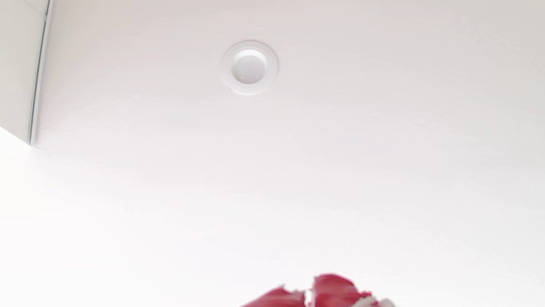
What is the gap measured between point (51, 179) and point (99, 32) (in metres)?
0.208

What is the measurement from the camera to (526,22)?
2.529ft

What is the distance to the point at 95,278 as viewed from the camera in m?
0.736

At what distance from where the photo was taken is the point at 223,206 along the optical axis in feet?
2.440

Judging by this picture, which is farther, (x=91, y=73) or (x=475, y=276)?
(x=91, y=73)

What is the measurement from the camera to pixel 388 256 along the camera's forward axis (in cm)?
71.5

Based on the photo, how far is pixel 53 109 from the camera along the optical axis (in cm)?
79.4

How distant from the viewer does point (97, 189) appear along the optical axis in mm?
762

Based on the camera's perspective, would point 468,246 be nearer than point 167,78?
Yes

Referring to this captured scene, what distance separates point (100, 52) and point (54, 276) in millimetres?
300

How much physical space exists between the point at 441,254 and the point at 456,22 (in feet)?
0.983

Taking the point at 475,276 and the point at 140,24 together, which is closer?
the point at 475,276

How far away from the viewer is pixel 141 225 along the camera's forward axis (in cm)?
74.6

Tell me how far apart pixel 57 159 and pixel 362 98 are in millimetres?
393

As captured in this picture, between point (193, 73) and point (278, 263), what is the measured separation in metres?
0.259

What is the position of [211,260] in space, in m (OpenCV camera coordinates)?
(-0.071, 0.125, 0.729)

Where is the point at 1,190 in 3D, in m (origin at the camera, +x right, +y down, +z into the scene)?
(-0.361, 0.048, 0.775)

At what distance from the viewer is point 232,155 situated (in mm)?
757

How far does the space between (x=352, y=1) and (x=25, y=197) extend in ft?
1.623

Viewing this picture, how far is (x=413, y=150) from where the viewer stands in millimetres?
742

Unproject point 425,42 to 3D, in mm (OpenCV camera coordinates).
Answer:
(194, -142, 773)
